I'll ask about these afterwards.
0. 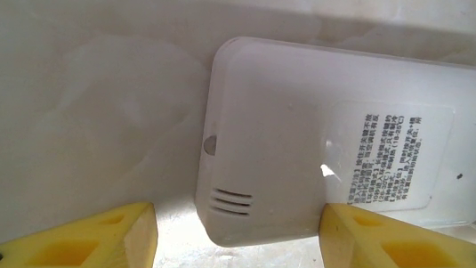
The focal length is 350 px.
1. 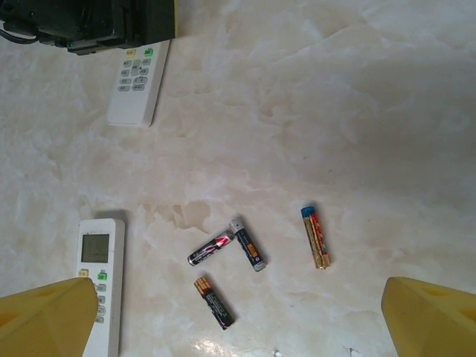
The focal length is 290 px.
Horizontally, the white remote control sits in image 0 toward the right.
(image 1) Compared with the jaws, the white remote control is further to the left in the image.
